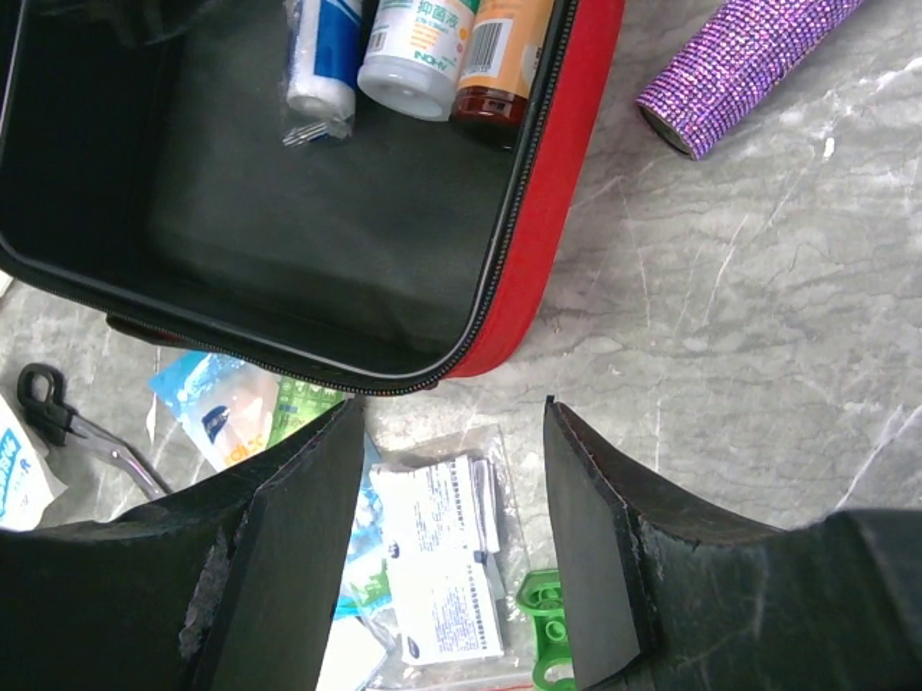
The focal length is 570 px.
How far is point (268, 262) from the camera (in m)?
0.304
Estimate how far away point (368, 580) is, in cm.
27.7
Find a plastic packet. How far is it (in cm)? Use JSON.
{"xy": [442, 539], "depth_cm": 26.3}
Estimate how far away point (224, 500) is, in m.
0.081
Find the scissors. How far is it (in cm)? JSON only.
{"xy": [52, 418], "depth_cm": 35.5}
